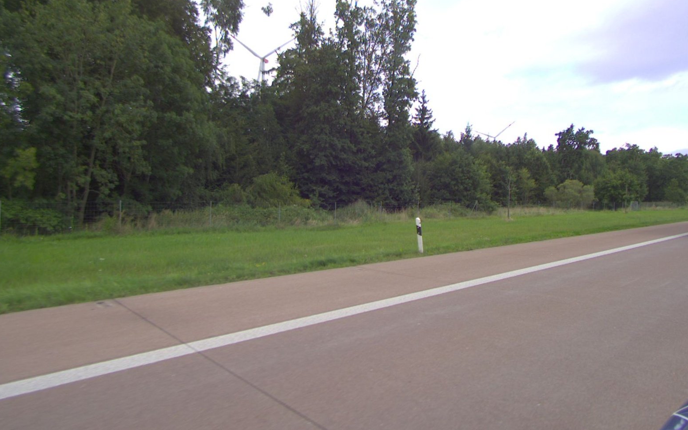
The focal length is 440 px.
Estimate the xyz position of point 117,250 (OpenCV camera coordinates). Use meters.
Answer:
(-8.54, 1.30, 16.42)

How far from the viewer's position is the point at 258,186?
130ft

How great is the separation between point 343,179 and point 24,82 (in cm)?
3306

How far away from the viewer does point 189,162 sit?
107 feet

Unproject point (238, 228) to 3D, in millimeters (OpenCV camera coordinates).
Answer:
(-6511, 799, 27035)

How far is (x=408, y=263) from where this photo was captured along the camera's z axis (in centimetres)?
1019

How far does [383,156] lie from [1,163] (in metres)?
37.9

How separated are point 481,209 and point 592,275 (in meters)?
47.9

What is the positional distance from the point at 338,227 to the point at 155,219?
12618mm

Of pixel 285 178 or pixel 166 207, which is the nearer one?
pixel 166 207

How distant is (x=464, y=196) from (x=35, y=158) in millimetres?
45583

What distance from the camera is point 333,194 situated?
159 ft

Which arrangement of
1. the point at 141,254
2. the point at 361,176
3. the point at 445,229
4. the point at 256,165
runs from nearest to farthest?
1. the point at 141,254
2. the point at 445,229
3. the point at 256,165
4. the point at 361,176

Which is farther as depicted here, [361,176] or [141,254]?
[361,176]

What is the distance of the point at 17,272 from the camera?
11.8 meters

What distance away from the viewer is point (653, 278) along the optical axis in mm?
8428

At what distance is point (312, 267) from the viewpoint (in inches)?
376

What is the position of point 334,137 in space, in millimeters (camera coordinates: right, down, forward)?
(-1017, -7840, 46145)

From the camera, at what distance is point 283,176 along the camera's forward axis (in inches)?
1573

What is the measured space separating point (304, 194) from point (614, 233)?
33282 millimetres

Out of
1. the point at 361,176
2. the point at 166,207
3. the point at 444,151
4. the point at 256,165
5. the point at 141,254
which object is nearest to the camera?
the point at 141,254

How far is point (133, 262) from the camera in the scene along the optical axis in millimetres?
14027
